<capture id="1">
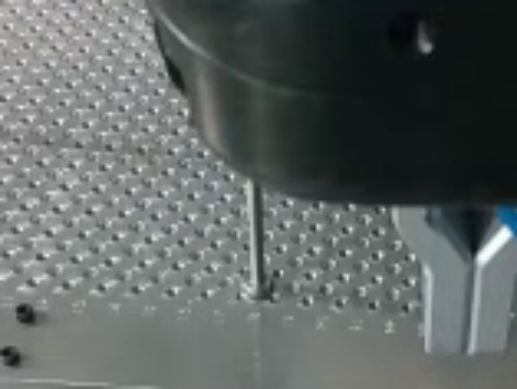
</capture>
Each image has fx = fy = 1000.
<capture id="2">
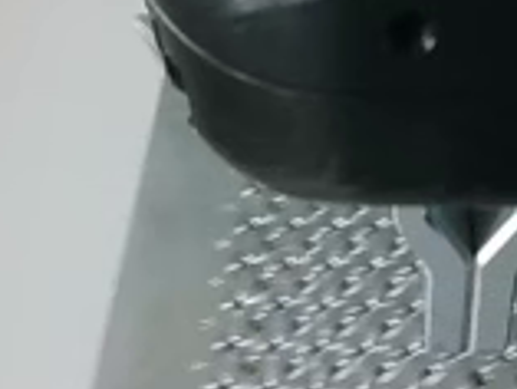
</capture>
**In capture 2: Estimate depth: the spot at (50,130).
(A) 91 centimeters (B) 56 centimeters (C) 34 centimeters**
(B)

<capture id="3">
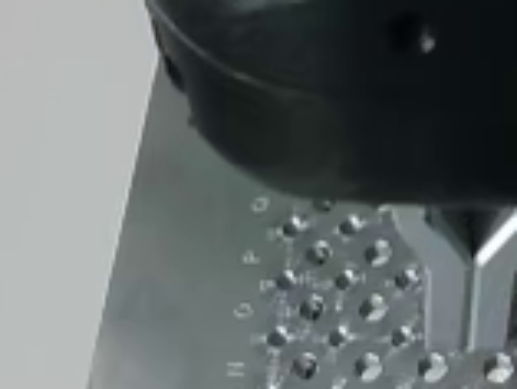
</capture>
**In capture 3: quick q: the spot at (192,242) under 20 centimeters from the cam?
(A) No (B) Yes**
(A)

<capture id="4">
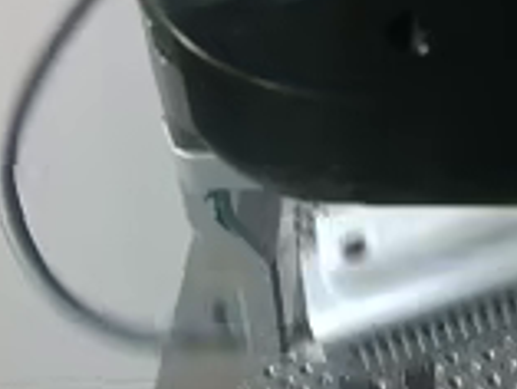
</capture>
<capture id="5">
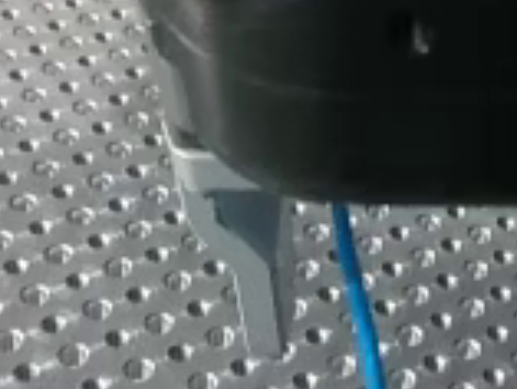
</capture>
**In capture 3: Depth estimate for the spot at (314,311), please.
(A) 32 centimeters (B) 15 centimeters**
(A)

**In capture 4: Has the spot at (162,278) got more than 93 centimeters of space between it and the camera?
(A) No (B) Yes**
(B)

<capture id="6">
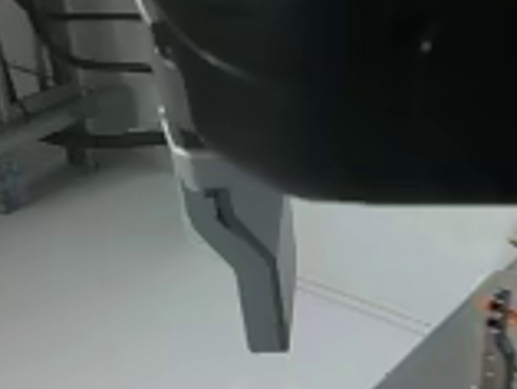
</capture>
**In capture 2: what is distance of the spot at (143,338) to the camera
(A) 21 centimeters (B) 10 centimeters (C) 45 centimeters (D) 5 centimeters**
(C)

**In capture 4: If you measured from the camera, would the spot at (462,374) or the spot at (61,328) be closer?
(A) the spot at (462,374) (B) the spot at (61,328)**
(A)

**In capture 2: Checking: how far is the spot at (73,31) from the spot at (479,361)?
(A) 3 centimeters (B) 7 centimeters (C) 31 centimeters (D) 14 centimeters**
(C)

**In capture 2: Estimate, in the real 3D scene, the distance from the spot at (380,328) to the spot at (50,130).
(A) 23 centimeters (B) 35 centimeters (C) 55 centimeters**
(A)

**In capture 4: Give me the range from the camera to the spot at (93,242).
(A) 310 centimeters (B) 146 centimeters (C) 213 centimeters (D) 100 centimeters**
(B)

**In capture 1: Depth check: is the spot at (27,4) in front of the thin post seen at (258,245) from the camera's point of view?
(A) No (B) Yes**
(A)

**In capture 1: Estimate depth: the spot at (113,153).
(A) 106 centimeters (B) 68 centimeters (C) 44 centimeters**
(B)

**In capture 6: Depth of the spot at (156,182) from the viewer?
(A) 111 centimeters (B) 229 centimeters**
(B)

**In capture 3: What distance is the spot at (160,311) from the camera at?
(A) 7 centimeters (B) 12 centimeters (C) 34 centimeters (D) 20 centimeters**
(C)

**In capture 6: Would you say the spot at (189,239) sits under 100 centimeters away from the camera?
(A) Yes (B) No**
(B)

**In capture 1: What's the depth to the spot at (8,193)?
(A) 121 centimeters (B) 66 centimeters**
(B)

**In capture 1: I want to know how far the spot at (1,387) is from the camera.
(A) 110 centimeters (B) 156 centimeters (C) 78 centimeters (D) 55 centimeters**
(D)

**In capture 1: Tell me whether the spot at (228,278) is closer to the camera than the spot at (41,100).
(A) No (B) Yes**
(B)

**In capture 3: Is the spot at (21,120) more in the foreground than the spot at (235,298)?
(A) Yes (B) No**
(B)

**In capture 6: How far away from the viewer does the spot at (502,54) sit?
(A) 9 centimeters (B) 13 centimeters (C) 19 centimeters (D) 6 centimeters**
(A)

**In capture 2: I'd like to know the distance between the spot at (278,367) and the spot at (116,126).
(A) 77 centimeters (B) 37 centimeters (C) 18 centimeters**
(C)

